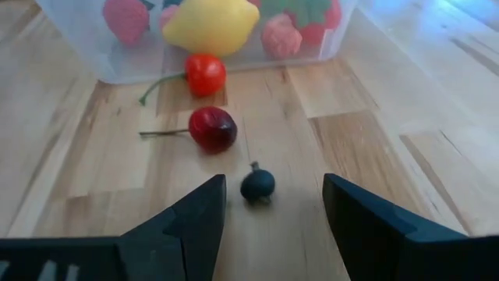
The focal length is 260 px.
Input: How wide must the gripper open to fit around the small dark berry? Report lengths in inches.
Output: around 0.6 inches
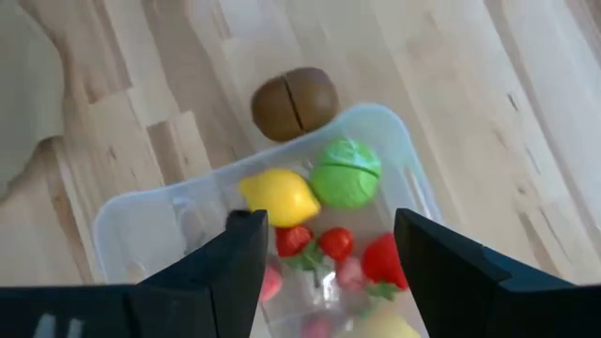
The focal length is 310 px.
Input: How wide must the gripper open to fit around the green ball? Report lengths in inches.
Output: around 1.9 inches
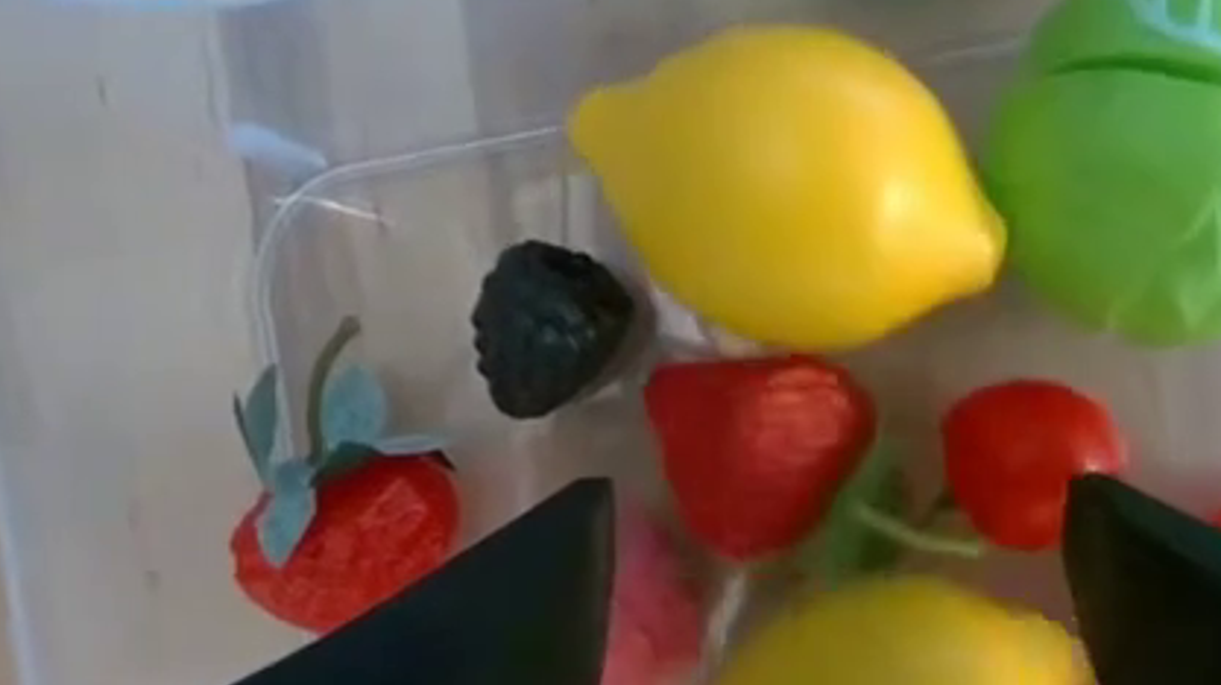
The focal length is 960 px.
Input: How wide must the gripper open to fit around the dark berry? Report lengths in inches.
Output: around 0.9 inches
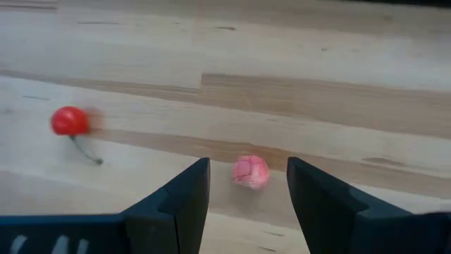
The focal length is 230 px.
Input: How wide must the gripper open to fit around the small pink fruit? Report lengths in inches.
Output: around 1.1 inches
